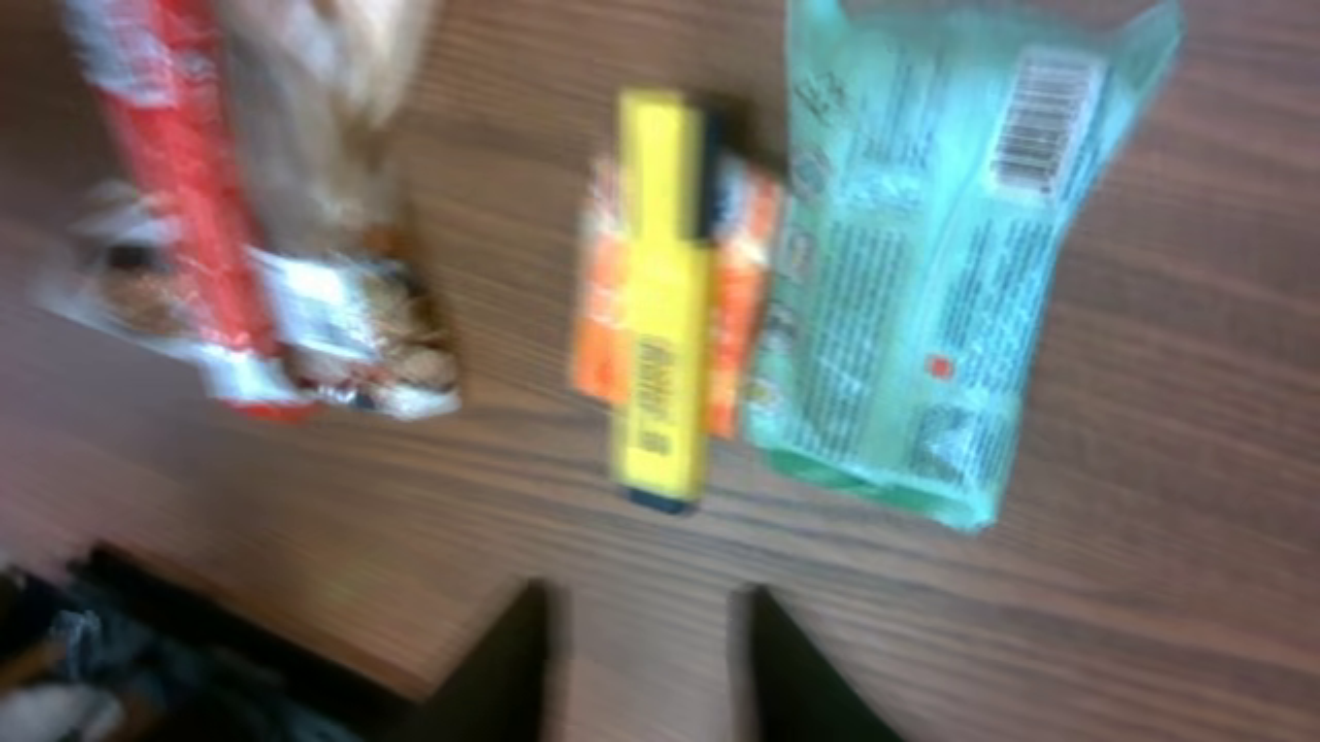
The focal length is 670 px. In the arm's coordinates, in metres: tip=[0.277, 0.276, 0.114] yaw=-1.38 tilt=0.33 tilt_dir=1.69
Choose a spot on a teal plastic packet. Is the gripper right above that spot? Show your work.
Teal plastic packet: pixel (970, 104)
Going straight down, the gripper lands at: (771, 369)
Error right in the picture ≈ 0.038 m
Error up in the picture ≈ 0.066 m
Picture right, in the arm's axes = (cos(yaw), sin(yaw)) = (cos(-1.38), sin(-1.38)) = (0.190, -0.982)
Picture up, in the arm's axes = (-sin(yaw), cos(yaw)) = (0.982, 0.190)
Move = error right * picture right + error up * picture up = 0.038 * (0.190, -0.982) + 0.066 * (0.982, 0.190) = (0.072, -0.025) m
Goal = tip + move = (0.277, 0.276) + (0.072, -0.025) = (0.349, 0.251) m
Length of the move = sqrt(0.072^2 + (-0.025)^2) = 0.076 m
Lined up (within 0.02 m)? 0.076 >= 0.02, so no
